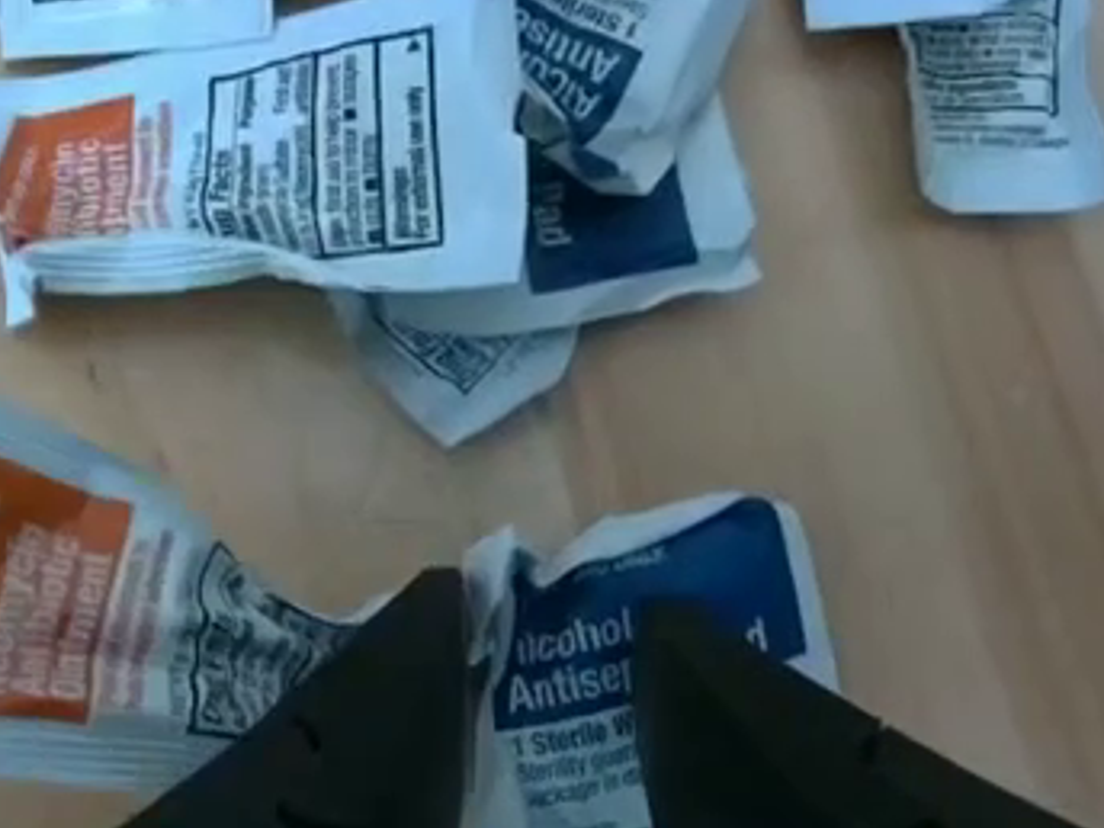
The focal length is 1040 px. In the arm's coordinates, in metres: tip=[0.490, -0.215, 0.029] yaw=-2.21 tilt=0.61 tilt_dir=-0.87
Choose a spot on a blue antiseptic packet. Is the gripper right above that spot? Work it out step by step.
Blue antiseptic packet: at (579, 710)
Where the gripper would land: (547, 637)
Error right in the picture ≈ 0.002 m
Error up in the picture ≈ -0.007 m
Picture right, in the arm's axes = (cos(yaw), sin(yaw)) = (cos(-2.21), sin(-2.21)) = (-0.597, -0.803)
Picture up, in the arm's axes = (-sin(yaw), cos(yaw)) = (0.803, -0.597)
Move = error right × picture right + error up × picture up = 0.002 × (-0.597, -0.803) + (-0.007) × (0.803, -0.597) = (-0.007, 0.003) m
Target = tip + move = (0.490, -0.215) + (-0.007, 0.003) = (0.483, -0.212) m
Distance to move = √((-0.007)² + 0.003²) = 0.008 m
Lined up (within 0.02 m)? 0.008 < 0.02, so yes
